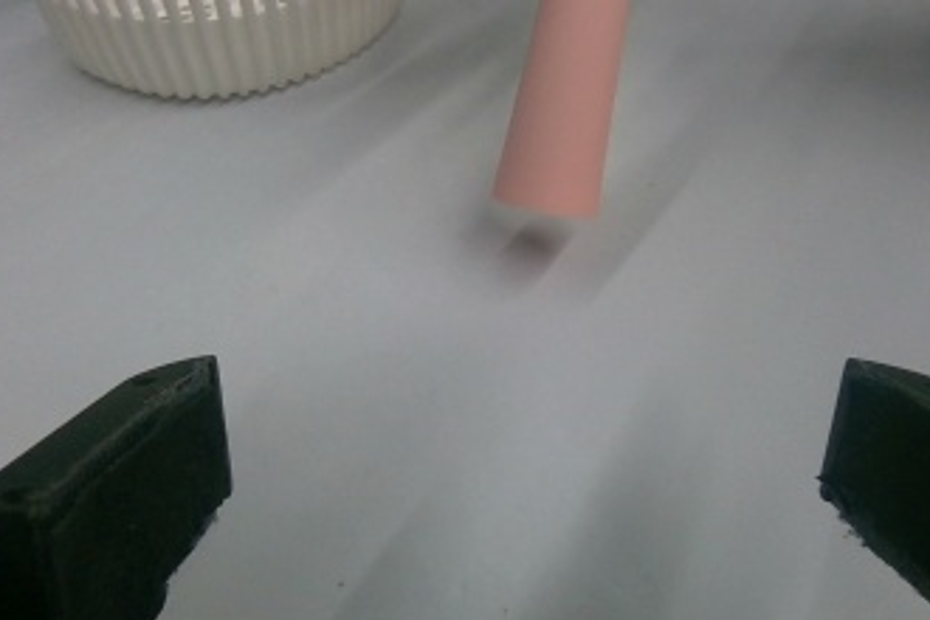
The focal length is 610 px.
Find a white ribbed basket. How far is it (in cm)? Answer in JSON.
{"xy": [170, 49], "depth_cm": 20.7}
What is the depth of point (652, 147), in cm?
23.1
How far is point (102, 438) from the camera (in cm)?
6.5
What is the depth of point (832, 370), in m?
0.17
